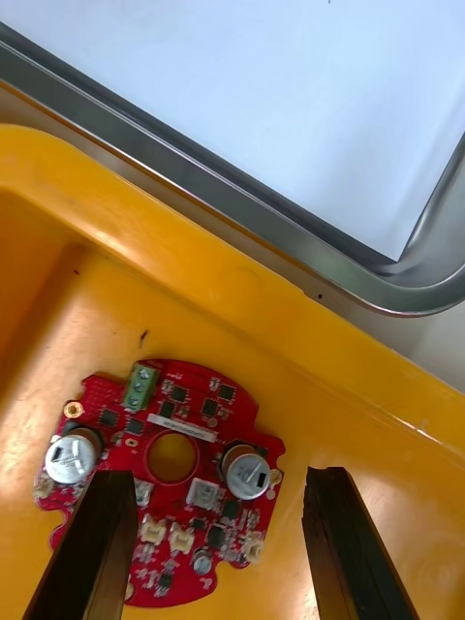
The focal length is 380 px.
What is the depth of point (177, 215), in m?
0.091
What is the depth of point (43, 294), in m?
0.150
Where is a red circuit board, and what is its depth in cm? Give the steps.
Location: (165, 483)
Edges: (48, 446), (269, 520)
Size in the image = √((269 − 48)² + (520 − 446)²) = 233 px
Real size ≈ 9.0 cm
Depth = focal length × real size / size in the image = 380 × 9.0 / 233 = 14.7 cm
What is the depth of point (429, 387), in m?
0.097
